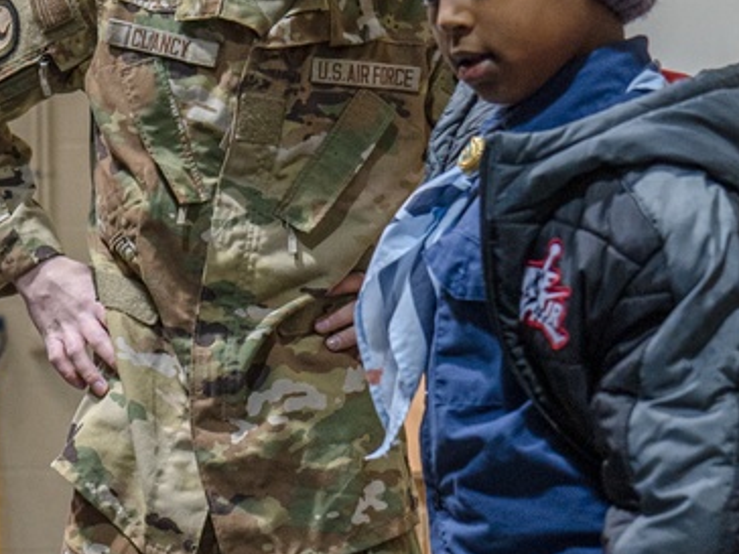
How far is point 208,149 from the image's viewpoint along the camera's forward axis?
2443 mm

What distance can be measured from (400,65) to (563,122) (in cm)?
88

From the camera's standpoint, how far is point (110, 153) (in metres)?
2.49

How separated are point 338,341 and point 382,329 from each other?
2.18 feet

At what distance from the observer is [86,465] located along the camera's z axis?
7.97 feet

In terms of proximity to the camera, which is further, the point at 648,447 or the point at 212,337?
the point at 212,337

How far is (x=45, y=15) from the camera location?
8.32 feet

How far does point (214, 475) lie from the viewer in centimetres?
238

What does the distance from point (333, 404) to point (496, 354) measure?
2.81ft

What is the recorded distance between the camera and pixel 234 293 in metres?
2.42

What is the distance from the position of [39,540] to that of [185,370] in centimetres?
339

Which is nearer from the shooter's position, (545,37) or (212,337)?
(545,37)

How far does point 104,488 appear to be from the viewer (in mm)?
2413

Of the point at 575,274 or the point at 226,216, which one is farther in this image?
the point at 226,216

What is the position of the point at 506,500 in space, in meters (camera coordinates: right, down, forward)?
(0.10, 0.17, 1.60)

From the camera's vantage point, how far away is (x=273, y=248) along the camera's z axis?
95.6 inches

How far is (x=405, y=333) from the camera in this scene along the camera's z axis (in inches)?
67.0

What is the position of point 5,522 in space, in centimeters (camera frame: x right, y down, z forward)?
(-98, 66, 568)

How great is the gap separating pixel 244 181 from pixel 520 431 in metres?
0.91

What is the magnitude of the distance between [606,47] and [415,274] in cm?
23

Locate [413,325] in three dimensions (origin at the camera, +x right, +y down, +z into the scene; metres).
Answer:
(0.03, 0.04, 1.70)
